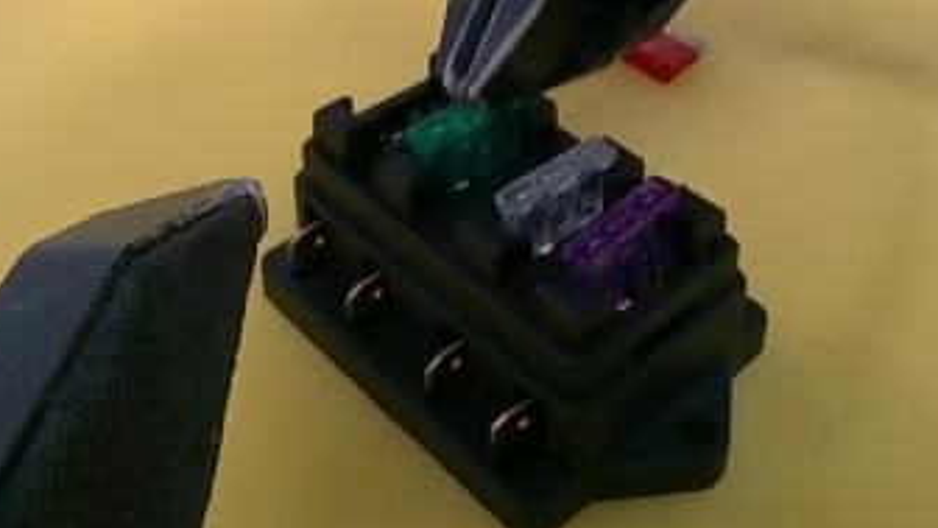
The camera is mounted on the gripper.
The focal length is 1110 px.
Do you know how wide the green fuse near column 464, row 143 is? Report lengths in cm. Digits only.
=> 1.1
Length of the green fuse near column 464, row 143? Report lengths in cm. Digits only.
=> 1.7
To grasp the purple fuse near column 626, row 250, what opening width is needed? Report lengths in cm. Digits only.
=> 1.2
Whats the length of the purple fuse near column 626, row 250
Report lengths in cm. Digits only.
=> 1.7
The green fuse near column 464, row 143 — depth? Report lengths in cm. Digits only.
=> 15.6
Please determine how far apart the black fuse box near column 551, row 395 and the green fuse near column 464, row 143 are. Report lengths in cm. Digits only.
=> 3.7
